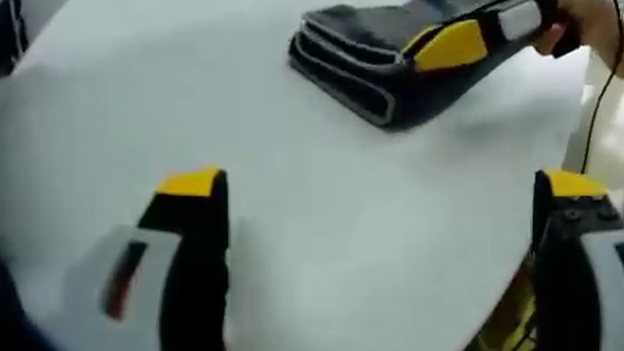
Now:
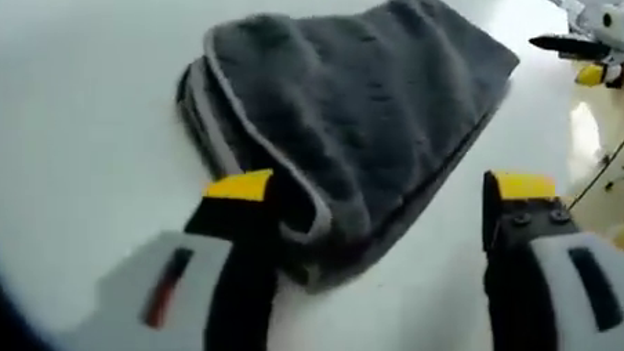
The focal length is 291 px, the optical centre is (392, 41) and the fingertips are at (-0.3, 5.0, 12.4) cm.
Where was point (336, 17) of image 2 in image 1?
[386, 6]
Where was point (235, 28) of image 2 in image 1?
[320, 12]
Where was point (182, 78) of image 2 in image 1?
[291, 42]
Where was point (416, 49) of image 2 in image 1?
[443, 17]
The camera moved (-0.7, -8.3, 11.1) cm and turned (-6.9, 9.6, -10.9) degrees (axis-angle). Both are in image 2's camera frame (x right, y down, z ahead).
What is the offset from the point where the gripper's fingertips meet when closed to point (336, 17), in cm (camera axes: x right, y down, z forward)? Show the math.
Same point in image 1: (386, 6)
Lens distortion: small
Corrected for the turn = (386, 6) rotated by (6.9, -9.6, 10.9) degrees = (347, -36)
Parallax in y = -36 - 17 = -53 px
Pixels from centre = -36 - 41 = -77 px
Depth = (focal length × move down - pixels from centre × move ahead) / parallax = (291 × (-8.3) - (-77) × 11.1) / (-53) = (-2415.3 - (-854.7)) / (-53) = -1560.6 / (-53) = 29.4 cm
Right of the camera ≈ -5.8 cm
Down from the camera ≈ -2.5 cm
Offset = (right, down, depth) - fingertips = (-5.8, -2.5, 29.4) - (-0.3, 5.0, 12.4) = (-5.5, -7.5, 17.0) cm
If I closed now, would that point be between the fingertips? no
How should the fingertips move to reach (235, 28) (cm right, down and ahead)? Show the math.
Same point in image 1: (320, 12)
Lens distortion: noticeable, but triangulation still works here
Corrected for the turn = (320, 12) rotated by (6.9, -9.6, 10.9) degrees = (274, -46)
Parallax in y = -46 - 28 = -74 px
Pixels from centre = -46 - 41 = -87 px
Depth = (focal length × move down - pixels from centre × move ahead) / parallax = (291 × (-8.3) - (-87) × 11.1) / (-74) = (-2415.3 - (-965.7)) / (-74) = -1449.6 / (-74) = 19.6 cm
Right of the camera ≈ -11.8 cm
Down from the camera ≈ -1.0 cm
Offset = (right, down, depth) - fingertips = (-11.8, -1.0, 19.6) - (-0.3, 5.0, 12.4) = (-11.5, -6.0, 7.2) cm
If I closed now, would that point be between the fingertips? no
